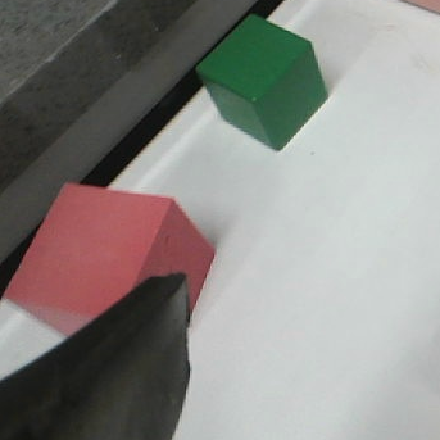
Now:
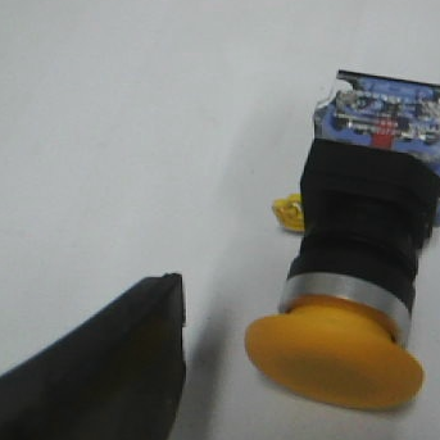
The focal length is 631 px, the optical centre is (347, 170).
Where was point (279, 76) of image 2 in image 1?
out of view
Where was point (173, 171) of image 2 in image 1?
[425, 263]
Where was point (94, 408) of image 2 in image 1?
on the gripper
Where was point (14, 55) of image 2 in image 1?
[351, 164]
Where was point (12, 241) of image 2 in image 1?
[336, 280]
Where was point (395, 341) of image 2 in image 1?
out of view
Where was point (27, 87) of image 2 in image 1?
[356, 187]
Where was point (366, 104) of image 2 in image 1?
out of view
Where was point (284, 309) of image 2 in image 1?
out of view
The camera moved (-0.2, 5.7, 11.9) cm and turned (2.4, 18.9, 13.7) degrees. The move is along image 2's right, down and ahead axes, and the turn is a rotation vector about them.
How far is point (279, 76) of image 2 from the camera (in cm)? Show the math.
Same point in image 1: out of view, so can't triangulate
Depth by eye ≈ 19.0 cm
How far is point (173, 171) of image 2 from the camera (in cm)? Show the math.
Same point in image 1: (425, 263)
Lens distortion: small
With the camera's turn undone = (425, 263) rotated by (-2.4, -18.9, -13.7) degrees = (240, 295)
Disparity in y = 295 - 171 = 124 px
Pixels from centre = 295 - 170 = 125 px
Depth = (focal length · move down - pixels from centre · move ahead) / disparity = (631 · 5.7 - 125 · 11.9) / 124 = (3596.7 - 1487.5) / 124 = 2109.2 / 124 = 17.0 cm
